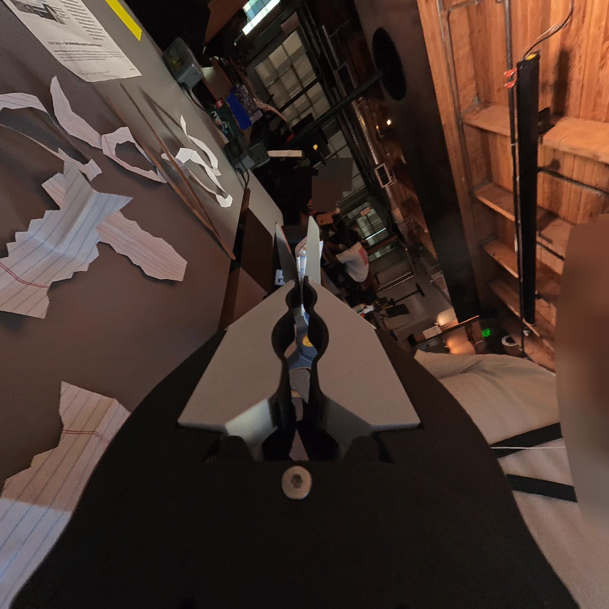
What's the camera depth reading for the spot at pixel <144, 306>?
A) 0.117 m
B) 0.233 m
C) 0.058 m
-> B)
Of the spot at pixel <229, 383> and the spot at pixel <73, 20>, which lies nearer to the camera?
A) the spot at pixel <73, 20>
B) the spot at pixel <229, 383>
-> B)
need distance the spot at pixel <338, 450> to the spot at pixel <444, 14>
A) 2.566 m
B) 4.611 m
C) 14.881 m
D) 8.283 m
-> B)
